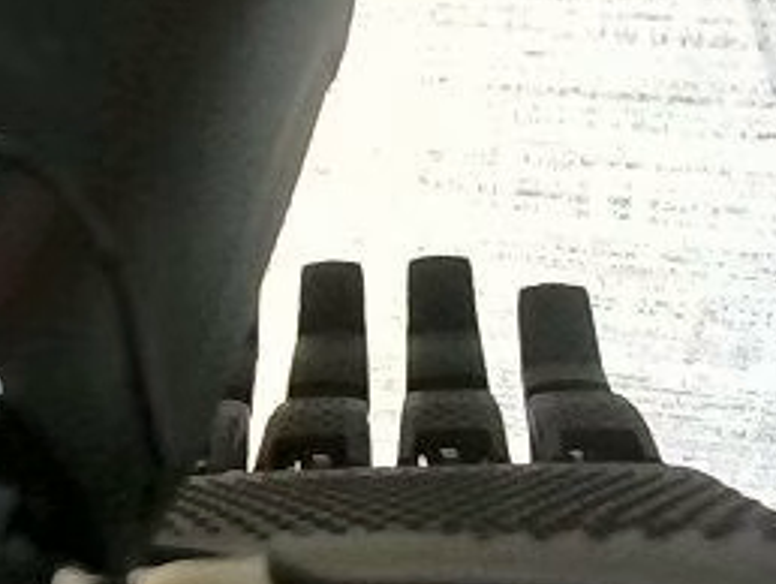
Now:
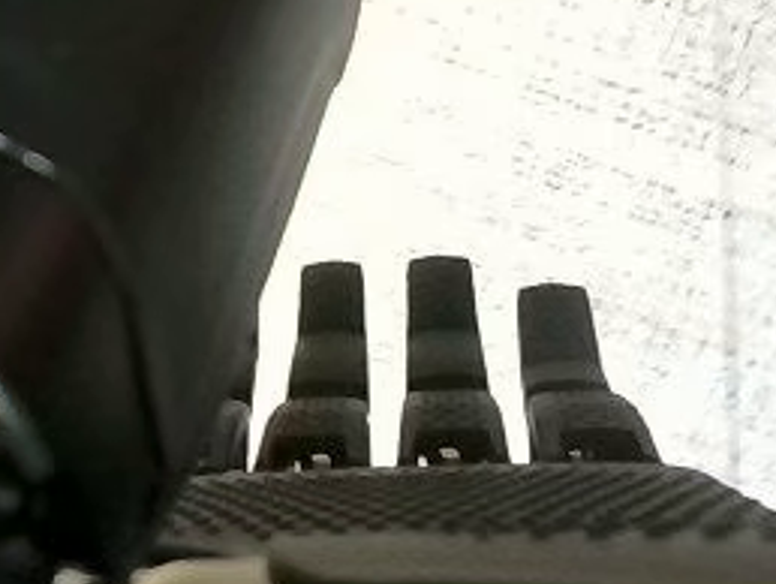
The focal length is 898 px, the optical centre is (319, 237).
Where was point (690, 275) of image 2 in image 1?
out of view
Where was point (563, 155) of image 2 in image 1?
out of view
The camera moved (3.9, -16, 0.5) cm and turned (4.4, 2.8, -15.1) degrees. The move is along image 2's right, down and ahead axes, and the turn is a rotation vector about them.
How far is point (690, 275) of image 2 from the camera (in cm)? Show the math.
In image 1: out of view, so can't triangulate
Estimated depth ≈ 55.9 cm
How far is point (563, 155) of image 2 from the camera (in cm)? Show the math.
In image 1: out of view, so can't triangulate
Estimated depth ≈ 55.9 cm
